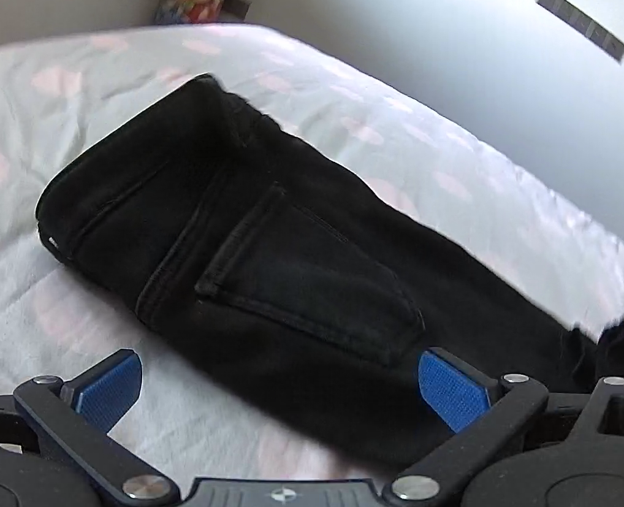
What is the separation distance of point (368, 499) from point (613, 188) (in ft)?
6.76

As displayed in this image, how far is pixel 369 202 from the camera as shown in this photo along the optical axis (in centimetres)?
33.8

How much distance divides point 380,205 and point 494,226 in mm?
312

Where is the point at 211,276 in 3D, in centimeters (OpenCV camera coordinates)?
(-4.9, 1.2, 22.3)

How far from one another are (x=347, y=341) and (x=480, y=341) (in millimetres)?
137

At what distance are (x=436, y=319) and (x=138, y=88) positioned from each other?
1.275ft

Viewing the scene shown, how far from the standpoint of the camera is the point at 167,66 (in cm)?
54.4

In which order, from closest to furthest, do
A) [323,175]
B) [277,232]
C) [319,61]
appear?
[277,232] < [323,175] < [319,61]

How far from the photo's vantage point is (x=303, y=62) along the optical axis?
860 millimetres

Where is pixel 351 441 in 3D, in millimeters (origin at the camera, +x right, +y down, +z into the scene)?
(21, 93, 215)

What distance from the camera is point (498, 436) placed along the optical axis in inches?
2.93

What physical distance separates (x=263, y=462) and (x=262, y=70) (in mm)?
625

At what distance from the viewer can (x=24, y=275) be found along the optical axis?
216 millimetres

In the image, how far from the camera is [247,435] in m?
0.21

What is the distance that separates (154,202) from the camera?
9.11 inches

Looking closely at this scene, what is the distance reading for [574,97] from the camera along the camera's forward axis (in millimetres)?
1562

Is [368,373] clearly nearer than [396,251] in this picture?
Yes

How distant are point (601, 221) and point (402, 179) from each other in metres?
1.63

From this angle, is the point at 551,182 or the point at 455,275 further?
the point at 551,182

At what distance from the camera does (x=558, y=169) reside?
1.70m

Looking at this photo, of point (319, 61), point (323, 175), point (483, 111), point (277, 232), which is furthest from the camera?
point (483, 111)

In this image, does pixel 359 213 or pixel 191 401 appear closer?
pixel 191 401

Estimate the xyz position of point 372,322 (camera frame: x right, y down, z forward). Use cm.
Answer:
(3.3, 3.7, 24.5)
